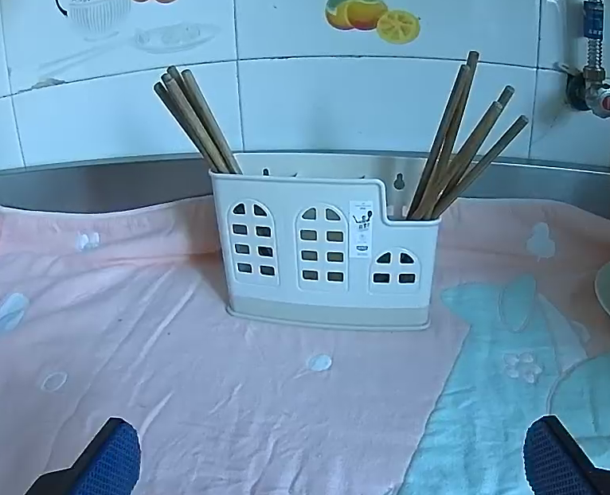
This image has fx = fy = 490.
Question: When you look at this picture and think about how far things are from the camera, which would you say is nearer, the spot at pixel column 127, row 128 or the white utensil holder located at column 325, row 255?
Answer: the white utensil holder located at column 325, row 255

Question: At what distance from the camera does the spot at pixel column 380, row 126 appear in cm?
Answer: ~53 cm

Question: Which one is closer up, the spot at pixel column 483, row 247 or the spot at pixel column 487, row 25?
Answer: the spot at pixel column 487, row 25

